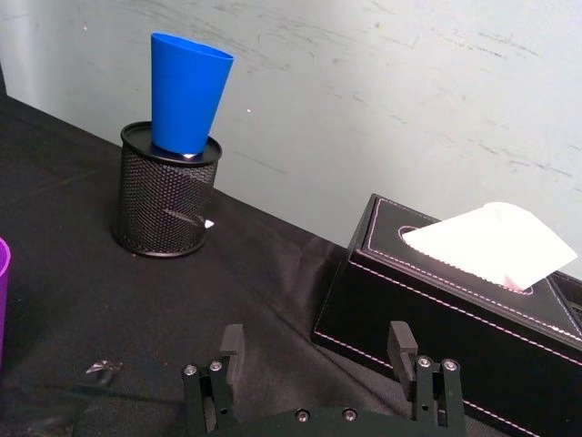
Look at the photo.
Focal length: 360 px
The distance between the lens and pixel (530, 342) is 235 mm.
Judging by eye, pixel (417, 376) is 133 mm from the camera.
Straight-line distance, pixel (459, 163) to pixel (152, 309): 542 mm.
The camera sees pixel (459, 163) at a depth of 607 mm.
The image puts pixel (207, 113) at a depth of 285 mm.
